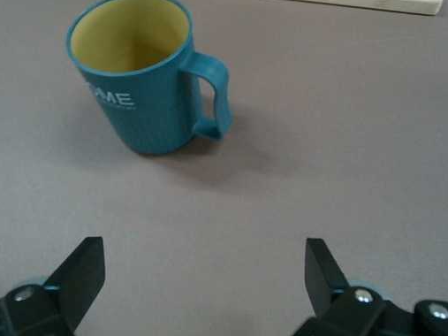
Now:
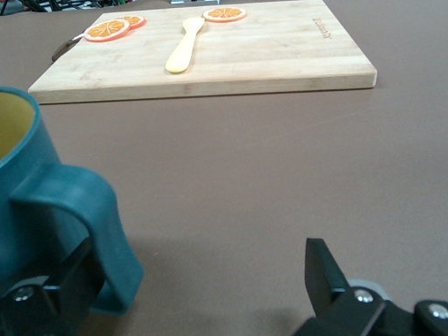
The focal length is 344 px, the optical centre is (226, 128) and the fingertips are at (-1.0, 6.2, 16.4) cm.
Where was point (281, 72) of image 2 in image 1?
out of view
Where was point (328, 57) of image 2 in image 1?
out of view
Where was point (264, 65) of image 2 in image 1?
out of view
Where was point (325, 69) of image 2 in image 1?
out of view
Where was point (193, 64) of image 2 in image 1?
out of view
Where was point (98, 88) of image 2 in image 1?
out of view
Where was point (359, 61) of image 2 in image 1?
out of view
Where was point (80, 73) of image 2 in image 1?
out of view
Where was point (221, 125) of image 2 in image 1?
[294, 28]
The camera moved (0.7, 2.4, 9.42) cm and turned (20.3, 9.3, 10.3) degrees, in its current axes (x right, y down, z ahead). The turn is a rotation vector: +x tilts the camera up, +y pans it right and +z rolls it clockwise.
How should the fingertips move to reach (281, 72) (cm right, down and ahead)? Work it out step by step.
Same point in image 1: out of view, so can't triangulate
Estimated depth ~ 31.9 cm
Right of the camera = (x - centre x) * depth / focal length = (281 - 226) * 31.9 / 344 = 5.1 cm
Down from the camera = (y - centre y) * depth / focal length = (72 - 128) * 31.9 / 344 = -5.2 cm
From the fingertips = (right, down, depth) - fingertips = (5.1, -5.2, 31.9) - (-1.0, 6.2, 16.4) = (6.1, -11.4, 15.5) cm
Would closing now pinch that exact spot? no
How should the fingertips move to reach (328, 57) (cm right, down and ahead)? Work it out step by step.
Same point in image 1: out of view, so can't triangulate
Estimated depth ~ 33.7 cm
Right of the camera = (x - centre x) * depth / focal length = (328 - 226) * 33.7 / 344 = 10.0 cm
Down from the camera = (y - centre y) * depth / focal length = (57 - 128) * 33.7 / 344 = -7.0 cm
From the fingertips = (right, down, depth) - fingertips = (10.0, -7.0, 33.7) - (-1.0, 6.2, 16.4) = (11.0, -13.2, 17.3) cm
Would closing now pinch that exact spot? no
